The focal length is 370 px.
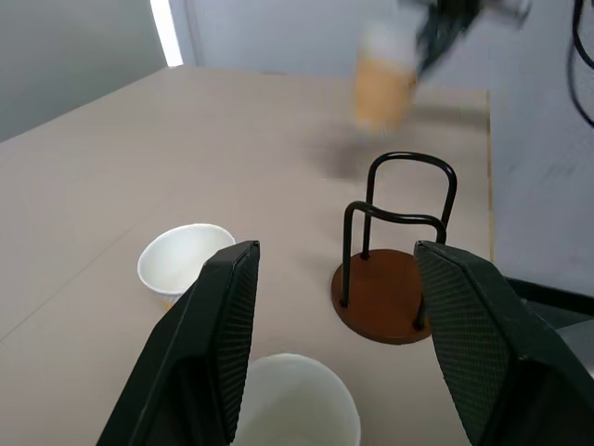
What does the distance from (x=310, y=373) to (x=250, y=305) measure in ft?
0.491

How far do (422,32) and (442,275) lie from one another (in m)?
0.309

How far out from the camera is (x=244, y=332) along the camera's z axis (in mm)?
79

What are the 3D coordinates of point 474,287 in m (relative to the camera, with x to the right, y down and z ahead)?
(0.034, 0.012, 0.070)

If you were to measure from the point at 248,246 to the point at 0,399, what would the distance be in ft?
1.060

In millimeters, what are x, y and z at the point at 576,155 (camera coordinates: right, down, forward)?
(614, -151, 792)

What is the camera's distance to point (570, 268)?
3.151 feet

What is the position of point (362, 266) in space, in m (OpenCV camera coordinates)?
(0.064, 0.041, 0.357)

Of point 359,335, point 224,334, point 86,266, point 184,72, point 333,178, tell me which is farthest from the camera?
point 184,72

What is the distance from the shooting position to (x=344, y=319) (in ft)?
1.033

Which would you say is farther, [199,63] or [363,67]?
[199,63]

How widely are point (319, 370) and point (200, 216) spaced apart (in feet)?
0.916

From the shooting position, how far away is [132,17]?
88.7 cm

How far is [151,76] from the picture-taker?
2.963ft

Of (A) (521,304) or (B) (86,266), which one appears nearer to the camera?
(A) (521,304)

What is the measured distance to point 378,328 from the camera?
30.2 centimetres

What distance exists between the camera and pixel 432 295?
9.3 centimetres

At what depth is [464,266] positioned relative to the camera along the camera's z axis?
0.250 ft

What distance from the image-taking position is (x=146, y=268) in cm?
27.9

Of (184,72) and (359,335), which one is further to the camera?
(184,72)

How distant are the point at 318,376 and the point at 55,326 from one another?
26.3 cm

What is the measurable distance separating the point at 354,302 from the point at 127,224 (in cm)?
28.8

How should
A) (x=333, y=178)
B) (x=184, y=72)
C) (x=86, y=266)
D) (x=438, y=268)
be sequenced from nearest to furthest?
(x=438, y=268)
(x=86, y=266)
(x=333, y=178)
(x=184, y=72)
